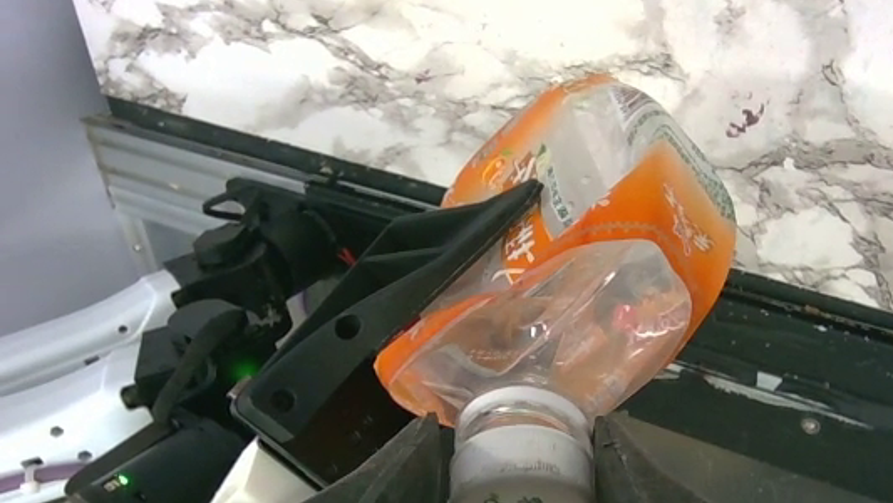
Query: Moving your eyes upward from the bottom of the picture, which do you hit first: the orange bottle at 590,295 or the round white plastic cap at 523,492?
1: the round white plastic cap
2: the orange bottle
Result: 1
Query: The orange bottle at 590,295 would end up on which side, left or right, if the picture were turned through 360°?
1: left
2: right
Result: 2
Query: If someone looks at a mirrored copy of this photo, which side, right or left, should they search for the orange bottle at 590,295?
1: left
2: right
Result: 1
